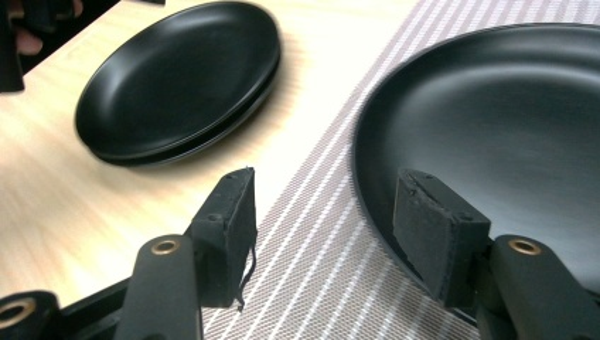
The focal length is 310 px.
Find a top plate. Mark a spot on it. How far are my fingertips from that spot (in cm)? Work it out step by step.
Where the fingertips would meet: at (323, 187), depth ≈ 11.2 cm
Top plate: at (184, 75), depth ≈ 32.4 cm
Forward = object depth − fingertip depth = 32.4 − 11.2 = 21.2 cm
Right of the fingertips ≈ -13.0 cm
Down from the fingertips ≈ -10.6 cm
Straight-line distance = √(forward² + right² + down²) = √(21.2² + (-13.0)² + (-10.6)²) = 27.0 cm
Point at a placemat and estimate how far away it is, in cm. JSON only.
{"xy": [330, 291], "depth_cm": 18.1}
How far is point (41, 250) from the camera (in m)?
0.262
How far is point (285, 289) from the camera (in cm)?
18.8
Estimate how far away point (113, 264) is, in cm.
23.4
